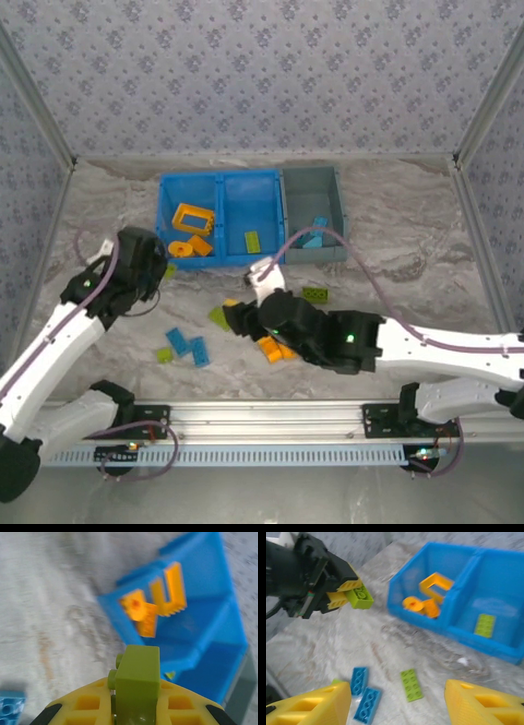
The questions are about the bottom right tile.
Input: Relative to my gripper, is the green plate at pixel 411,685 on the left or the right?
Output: Right, no doubt.
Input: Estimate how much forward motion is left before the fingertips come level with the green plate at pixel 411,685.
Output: About 17.5 cm.
